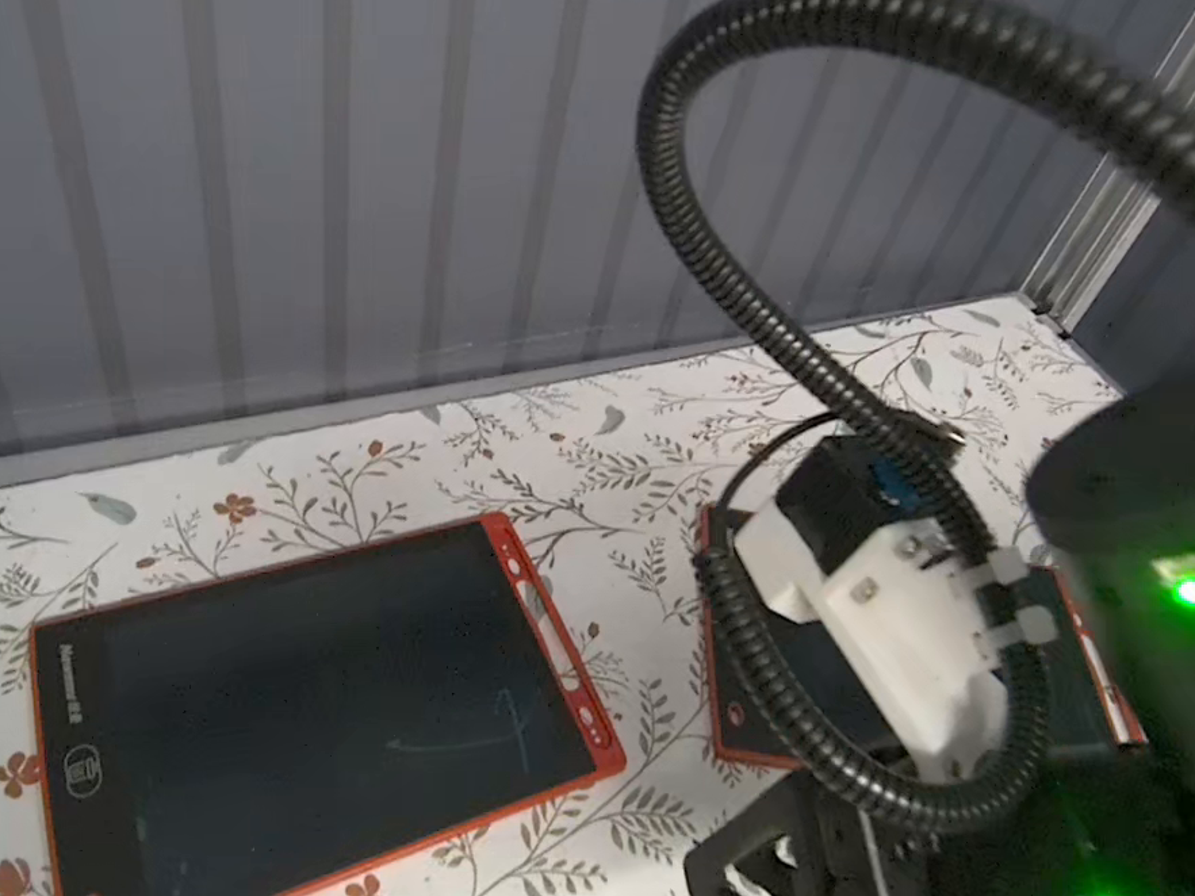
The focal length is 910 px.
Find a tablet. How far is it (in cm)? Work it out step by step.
Location: (297, 718)
Endpoints: (46, 807), (558, 619)
Apparent size = √((558 - 46)² + (807 - 619)²) = 545 px
Actual size ≈ 22.2 cm
Distance from the camera = focal length × actual size / apparent size = 910 × 22.2 / 545 = 37.1 cm
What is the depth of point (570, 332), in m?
0.58
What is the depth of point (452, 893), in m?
0.35
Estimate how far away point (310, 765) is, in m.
0.37
